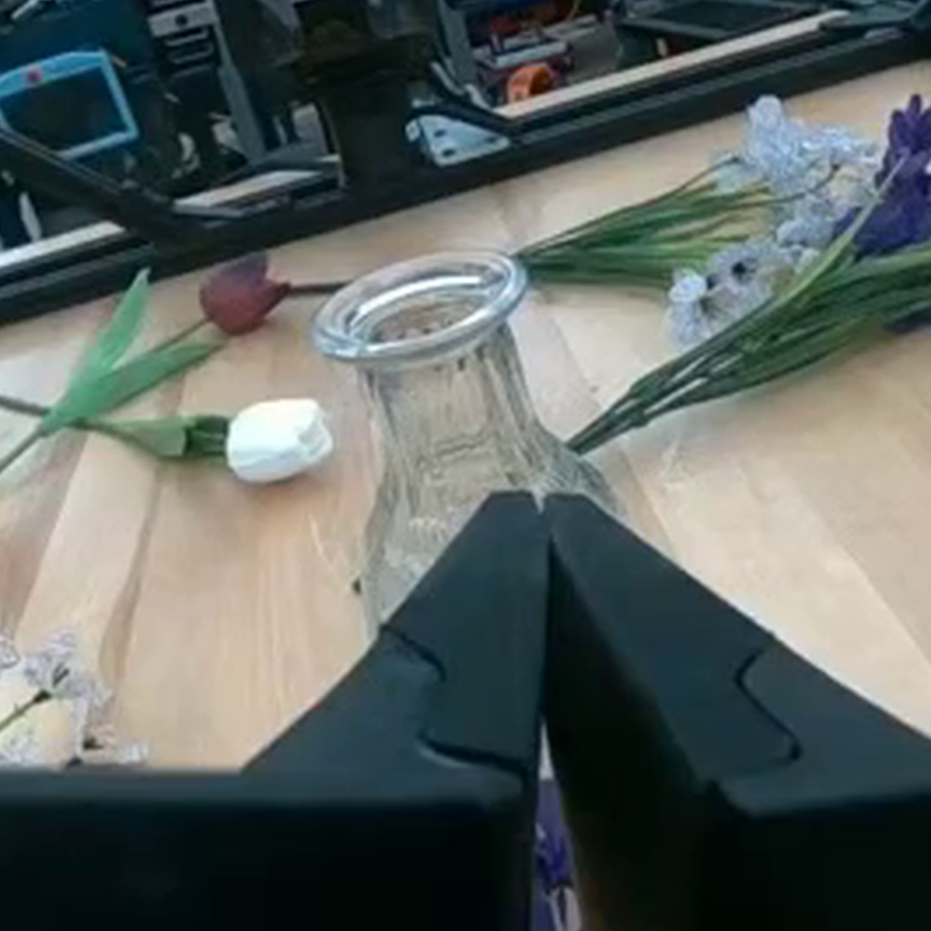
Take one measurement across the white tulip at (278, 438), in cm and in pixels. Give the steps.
Real size ≈ 3.9 cm
Endpoints: (230, 455), (323, 424)
Size in pixels = √((323 - 230)² + (455 - 424)²) = 98 px
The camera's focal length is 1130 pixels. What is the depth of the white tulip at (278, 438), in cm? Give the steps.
Distance = focal length · real size / size in pixels = 1130 · 3.9 / 98 = 45.0 cm
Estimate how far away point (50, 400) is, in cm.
60.3
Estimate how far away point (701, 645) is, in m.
0.073
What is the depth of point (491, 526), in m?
0.095
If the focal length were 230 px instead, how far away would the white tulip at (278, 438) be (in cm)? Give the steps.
Distance = focal length · real size / size in pixels = 230 · 3.9 / 98 = 9.2 cm
